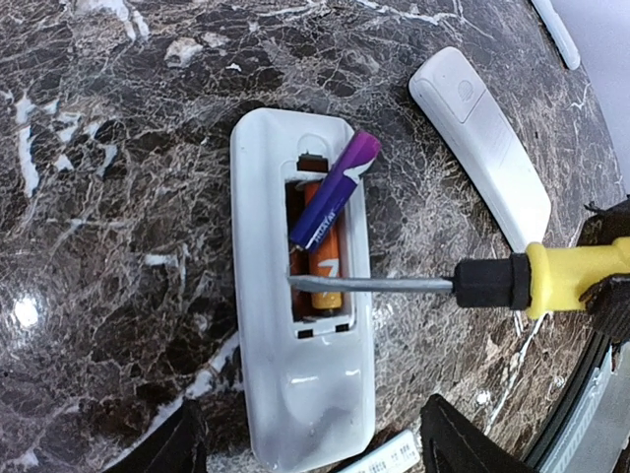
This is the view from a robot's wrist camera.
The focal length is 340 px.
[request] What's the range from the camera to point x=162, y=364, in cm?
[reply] 10 cm.
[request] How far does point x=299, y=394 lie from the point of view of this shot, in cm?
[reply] 10 cm.
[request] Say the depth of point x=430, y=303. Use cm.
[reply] 16 cm.
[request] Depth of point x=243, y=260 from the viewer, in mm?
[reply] 104 mm.
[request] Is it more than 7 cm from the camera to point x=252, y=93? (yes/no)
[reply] Yes.
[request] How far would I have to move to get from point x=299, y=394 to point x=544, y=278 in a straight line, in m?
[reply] 0.08 m.
